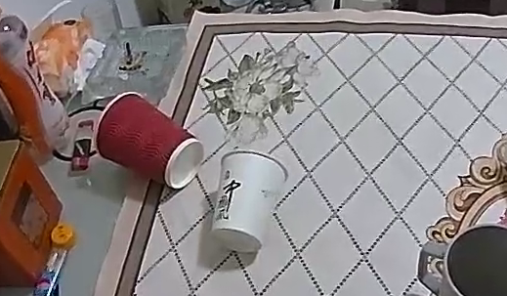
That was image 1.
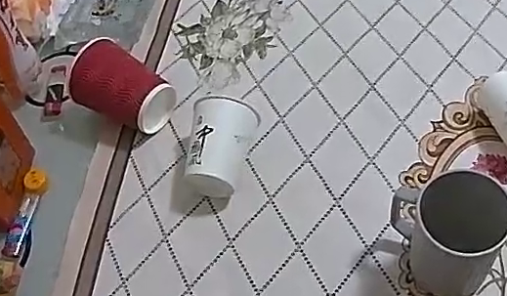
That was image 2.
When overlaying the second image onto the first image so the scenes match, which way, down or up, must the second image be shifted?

down

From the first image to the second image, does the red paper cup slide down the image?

no

